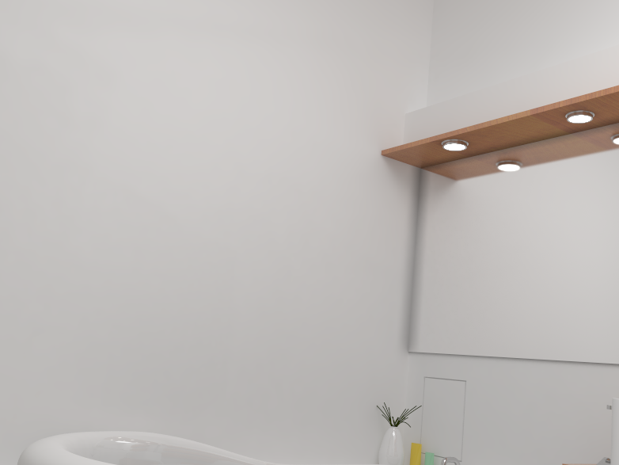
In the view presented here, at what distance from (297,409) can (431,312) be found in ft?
2.58

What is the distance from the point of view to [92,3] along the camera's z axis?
8.16ft

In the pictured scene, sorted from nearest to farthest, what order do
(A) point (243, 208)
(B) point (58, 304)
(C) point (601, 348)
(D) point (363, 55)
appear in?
(B) point (58, 304), (C) point (601, 348), (A) point (243, 208), (D) point (363, 55)

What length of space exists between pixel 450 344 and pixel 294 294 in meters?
0.74

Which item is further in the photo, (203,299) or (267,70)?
(267,70)

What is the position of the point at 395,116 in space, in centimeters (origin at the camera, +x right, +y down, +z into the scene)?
(41, -55, 337)

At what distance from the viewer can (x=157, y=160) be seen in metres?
2.59

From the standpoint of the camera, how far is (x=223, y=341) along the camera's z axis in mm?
2682

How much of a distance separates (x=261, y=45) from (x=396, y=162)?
0.87 m

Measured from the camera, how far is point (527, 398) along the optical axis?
275cm

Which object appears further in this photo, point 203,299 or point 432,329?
point 432,329

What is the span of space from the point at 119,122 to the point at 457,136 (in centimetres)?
137

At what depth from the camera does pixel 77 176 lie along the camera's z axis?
239 centimetres

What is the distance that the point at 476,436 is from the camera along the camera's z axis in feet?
9.50

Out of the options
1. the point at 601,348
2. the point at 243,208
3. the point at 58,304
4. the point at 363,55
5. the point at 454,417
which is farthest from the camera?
the point at 363,55

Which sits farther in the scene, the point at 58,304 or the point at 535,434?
the point at 535,434

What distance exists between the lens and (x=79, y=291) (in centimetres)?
236

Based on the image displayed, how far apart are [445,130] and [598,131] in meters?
0.67

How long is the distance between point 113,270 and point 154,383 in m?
0.43

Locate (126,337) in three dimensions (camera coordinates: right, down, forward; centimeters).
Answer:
(-65, 37, 244)

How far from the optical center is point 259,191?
2851mm

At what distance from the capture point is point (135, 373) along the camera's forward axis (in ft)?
8.04

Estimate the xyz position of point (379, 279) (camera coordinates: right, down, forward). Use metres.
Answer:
(0.32, 0.21, 3.21)
